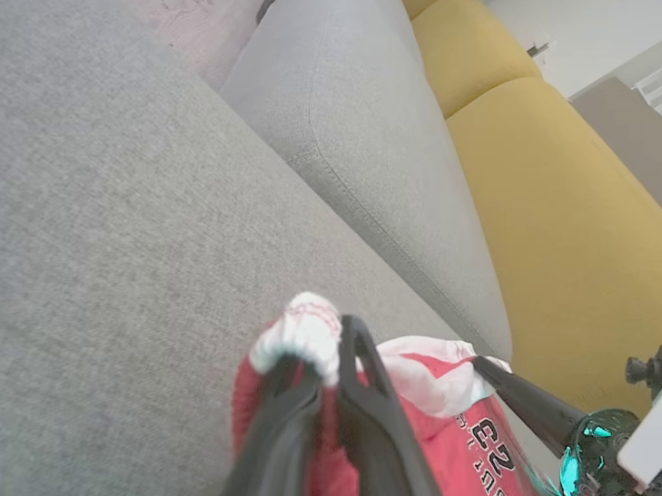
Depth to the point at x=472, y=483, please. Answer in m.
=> 0.234 metres.
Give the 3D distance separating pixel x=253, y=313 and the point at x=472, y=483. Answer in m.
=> 0.162 metres.
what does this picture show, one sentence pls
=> Robot grippers handling a red and white cloth item on a couch.
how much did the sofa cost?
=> Can't tell from the photo.
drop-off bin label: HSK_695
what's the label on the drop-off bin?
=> The drop-off bin label is HSK_695.
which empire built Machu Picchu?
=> The Inca Empire
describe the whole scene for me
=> A tilted view of a grey fabric sofa with mustard yellow back cushions. In the foreground, dark gripper fingers are at a red and white piece of fabric with dark lettering on it, and another dark arm reaches in from the right. A pale wall is visible in the top right corner.
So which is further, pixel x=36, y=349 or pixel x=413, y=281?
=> Pixel x=413, y=281.
